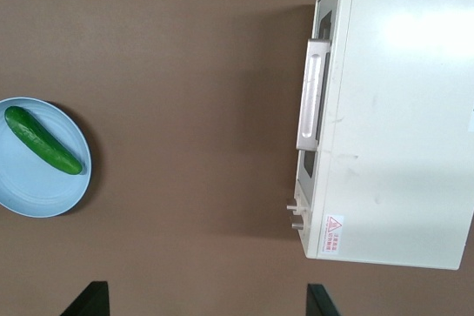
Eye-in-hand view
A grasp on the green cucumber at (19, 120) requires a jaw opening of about 4 centimeters.
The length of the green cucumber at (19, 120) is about 16 centimeters.
